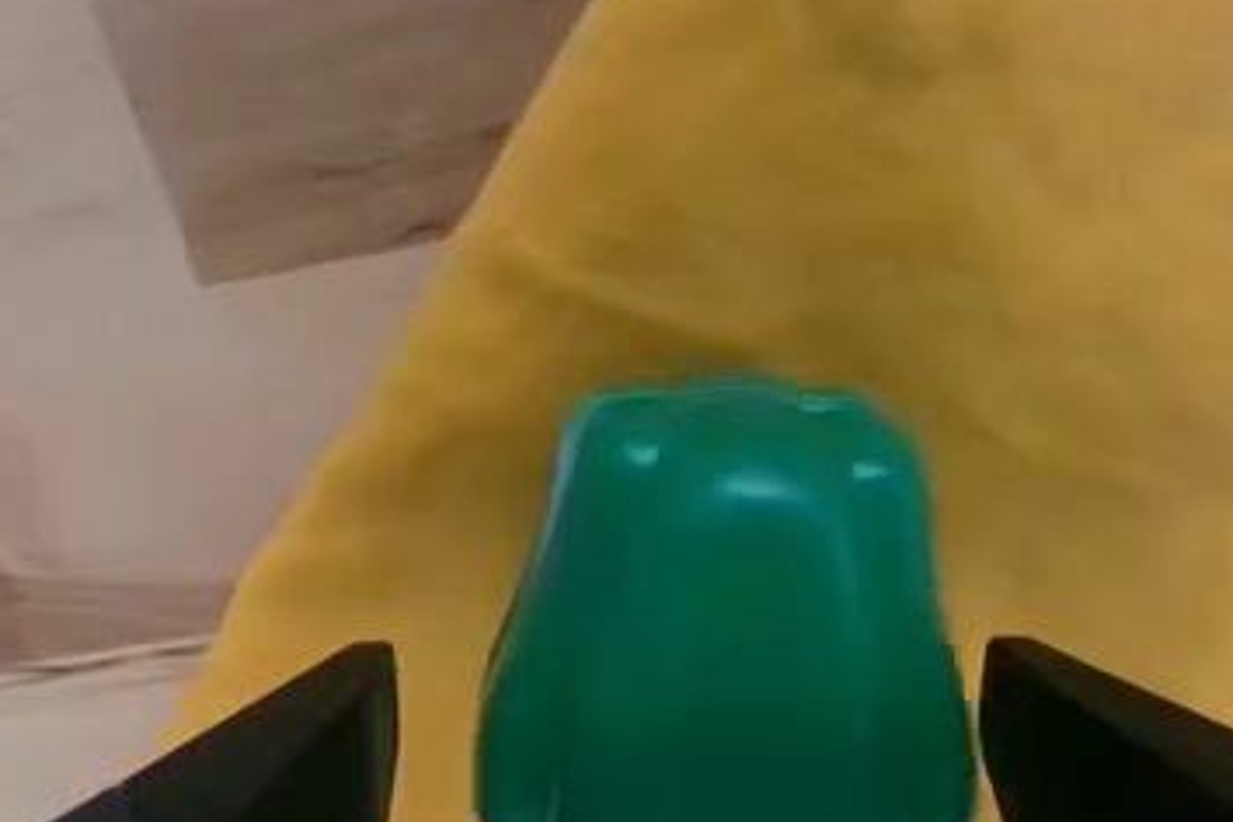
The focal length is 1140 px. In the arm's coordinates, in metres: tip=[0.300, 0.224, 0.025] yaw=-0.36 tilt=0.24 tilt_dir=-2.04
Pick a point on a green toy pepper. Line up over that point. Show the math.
Green toy pepper: at (726, 768)
Spot straight below the gripper: (703, 690)
Offset right in the image ≈ 0.001 m
Offset up in the image ≈ 0.006 m, after correcting for the viewing angle (in raw pixels, the point is below the landing spot)
Image right, in the arm's axes = (cos(yaw), sin(yaw)) = (cos(-0.36), sin(-0.36)) = (0.936, -0.352)
Image up, in the arm's axes = (-sin(yaw), cos(yaw)) = (0.352, 0.936)
Move = offset right × image right + offset up × image up = 0.001 × (0.936, -0.352) + 0.006 × (0.352, 0.936) = (0.003, 0.005) m
Target = tip + move = (0.300, 0.224) + (0.003, 0.005) = (0.303, 0.229) m
Distance to move = √(0.003² + 0.005²) = 0.006 m
Already lined up (within 0.02 m)? 0.006 < 0.02, so yes
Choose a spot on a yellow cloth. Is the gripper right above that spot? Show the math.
Yellow cloth: at (1158, 161)
Spot straight below the gripper: (703, 690)
Offset right in the image ≈ 0.038 m
Offset up in the image ≈ 0.045 m
Image right, in the arm's axes = (cos(yaw), sin(yaw)) = (cos(-0.36), sin(-0.36)) = (0.936, -0.352)
Image up, in the arm's axes = (-sin(yaw), cos(yaw)) = (0.352, 0.936)
Move = offset right × image right + offset up × image up = 0.038 × (0.936, -0.352) + 0.045 × (0.352, 0.936) = (0.051, 0.029) m
Target = tip + move = (0.300, 0.224) + (0.051, 0.029) = (0.351, 0.253) m
Distance to move = √(0.051² + 0.029²) = 0.059 m
Lined up (within 0.02 m)? 0.059 ≥ 0.02, so no
